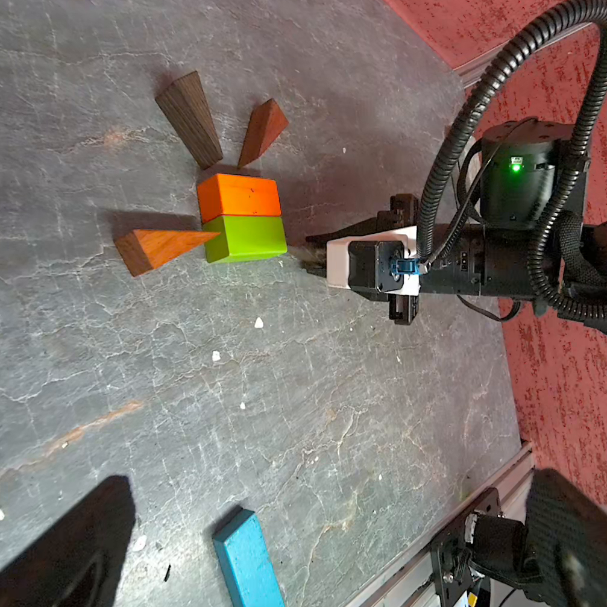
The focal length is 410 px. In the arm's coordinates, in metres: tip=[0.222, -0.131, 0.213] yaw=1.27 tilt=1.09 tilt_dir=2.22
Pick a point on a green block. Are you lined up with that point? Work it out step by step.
Green block: pixel (253, 239)
Going straight down, the gripper lands at: (52, 447)
Gap right in the image ≈ 0.103 m
Gap up in the image ≈ 0.139 m
Image right, in the arm's axes = (cos(yaw), sin(yaw)) = (cos(1.27), sin(1.27)) = (0.296, 0.955)
Image up, in the arm's axes = (-sin(yaw), cos(yaw)) = (-0.955, 0.296)
Move = gap right * image right + gap up * image up = 0.103 * (0.296, 0.955) + 0.139 * (-0.955, 0.296) = (-0.102, 0.140) m
New position = tip + move = (0.222, -0.131) + (-0.102, 0.140) = (0.120, 0.009) m
Distance to move = sqrt((-0.102)^2 + 0.140^2) = 0.173 m
Lined up (within 0.02 m)? 0.173 >= 0.02, so no
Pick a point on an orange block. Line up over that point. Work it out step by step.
Orange block: pixel (229, 193)
Going straight down, the gripper lands at: (52, 447)
Gap right in the image ≈ 0.077 m
Gap up in the image ≈ 0.166 m
Image right, in the arm's axes = (cos(yaw), sin(yaw)) = (cos(1.27), sin(1.27)) = (0.296, 0.955)
Image up, in the arm's axes = (-sin(yaw), cos(yaw)) = (-0.955, 0.296)
Move = gap right * image right + gap up * image up = 0.077 * (0.296, 0.955) + 0.166 * (-0.955, 0.296) = (-0.136, 0.123) m
New position = tip + move = (0.222, -0.131) + (-0.136, 0.123) = (0.086, -0.008) m
Distance to move = sqrt((-0.136)^2 + 0.123^2) = 0.183 m
Lined up before the move (within 0.02 m)? 0.183 >= 0.02, so no
